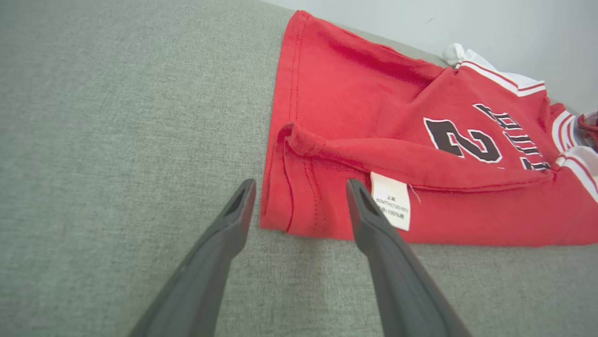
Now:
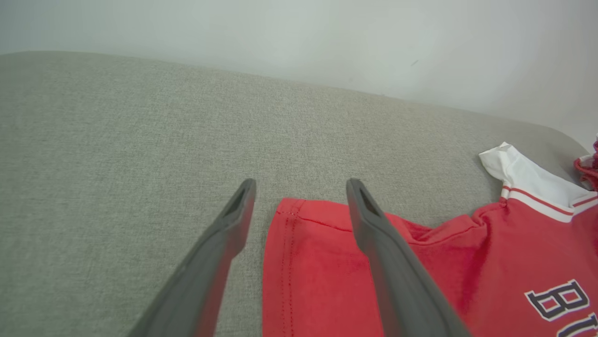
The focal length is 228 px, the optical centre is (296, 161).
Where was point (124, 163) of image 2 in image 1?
[143, 33]
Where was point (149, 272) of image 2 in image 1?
[163, 109]
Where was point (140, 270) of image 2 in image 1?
[154, 107]
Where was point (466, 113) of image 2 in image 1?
hidden
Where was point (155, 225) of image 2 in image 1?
[171, 78]
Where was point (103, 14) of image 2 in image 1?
out of view
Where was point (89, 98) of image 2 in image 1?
out of view
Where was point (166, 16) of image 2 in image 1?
out of view
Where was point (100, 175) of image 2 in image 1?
[120, 37]
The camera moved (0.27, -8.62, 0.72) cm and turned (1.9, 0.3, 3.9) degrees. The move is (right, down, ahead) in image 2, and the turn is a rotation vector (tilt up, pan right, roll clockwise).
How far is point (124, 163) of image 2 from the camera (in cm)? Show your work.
Same point in image 1: (143, 33)
Lens distortion: small
Corrected for the turn = (143, 33) rotated by (-1.9, -0.3, -3.9) degrees = (136, 53)
Shift in y = 53 - 163 = -110 px
Pixels from centre = 53 - 161 = -108 px
Depth = (focal length * move down - pixels from centre * move ahead) / shift = (228 * (-8.62) - (-108) * 0.72) / (-110) = (-1965.36 - (-77.76)) / (-110) = -1887.6 / (-110) = 17.2 cm
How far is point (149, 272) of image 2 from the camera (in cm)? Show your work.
Same point in image 1: (163, 109)
Lens distortion: small
Corrected for the turn = (163, 109) rotated by (-1.9, -0.3, -3.9) degrees = (159, 126)
Shift in y = 126 - 272 = -146 px
Pixels from centre = 126 - 161 = -35 px
Depth = (focal length * move down - pixels from centre * move ahead) / shift = (228 * (-8.62) - (-35) * 0.72) / (-146) = (-1965.36 - (-25.2)) / (-146) = -1940.16 / (-146) = 13.3 cm
